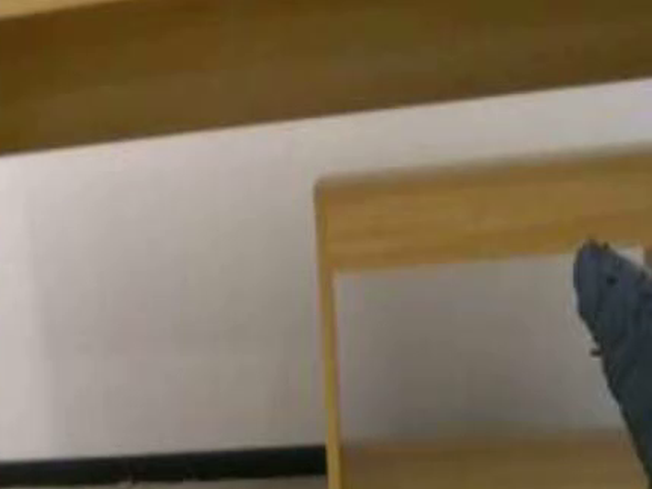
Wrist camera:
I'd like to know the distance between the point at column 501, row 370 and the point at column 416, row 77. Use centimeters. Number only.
55.3

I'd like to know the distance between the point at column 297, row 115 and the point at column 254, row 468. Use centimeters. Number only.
62.0

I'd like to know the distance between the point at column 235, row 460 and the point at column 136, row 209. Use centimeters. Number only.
44.8

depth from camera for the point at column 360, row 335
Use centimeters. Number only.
151.6

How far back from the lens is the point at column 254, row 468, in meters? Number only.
1.526

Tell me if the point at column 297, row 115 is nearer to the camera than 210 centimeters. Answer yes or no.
Yes.

